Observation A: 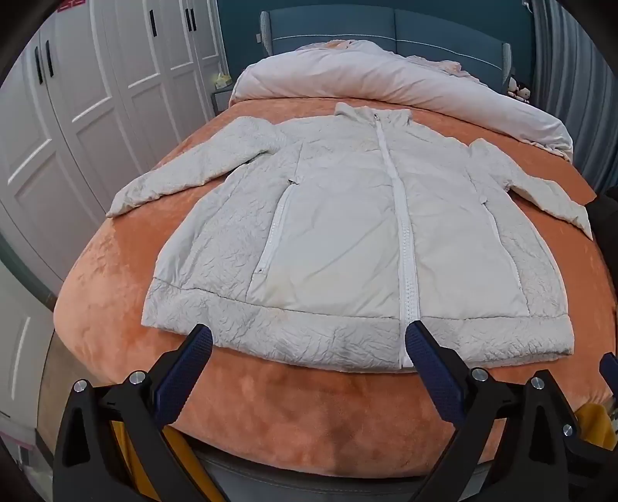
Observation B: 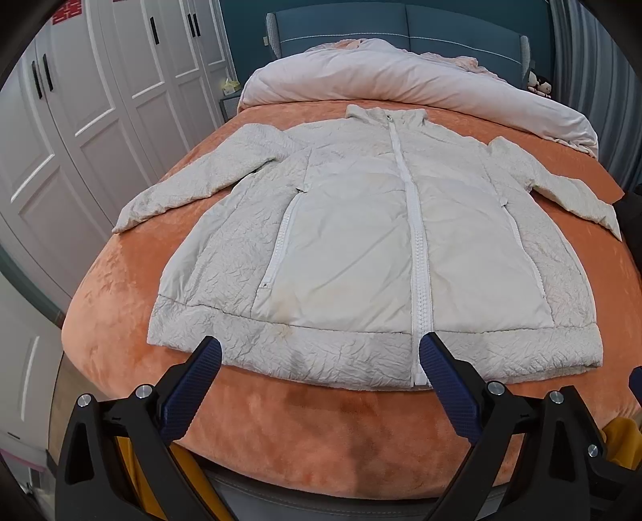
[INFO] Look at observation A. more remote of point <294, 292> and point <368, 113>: point <368, 113>
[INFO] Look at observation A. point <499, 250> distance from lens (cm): 19
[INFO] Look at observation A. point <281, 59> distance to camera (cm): 79
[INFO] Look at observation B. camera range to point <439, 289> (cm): 17
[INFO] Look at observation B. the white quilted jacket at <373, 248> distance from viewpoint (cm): 20
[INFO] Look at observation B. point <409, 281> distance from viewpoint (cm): 18
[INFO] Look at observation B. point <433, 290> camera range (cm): 17
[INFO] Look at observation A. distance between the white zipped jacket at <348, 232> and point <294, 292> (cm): 7
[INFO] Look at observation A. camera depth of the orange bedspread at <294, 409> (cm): 17
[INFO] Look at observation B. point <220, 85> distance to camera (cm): 147
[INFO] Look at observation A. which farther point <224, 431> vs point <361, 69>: point <361, 69>
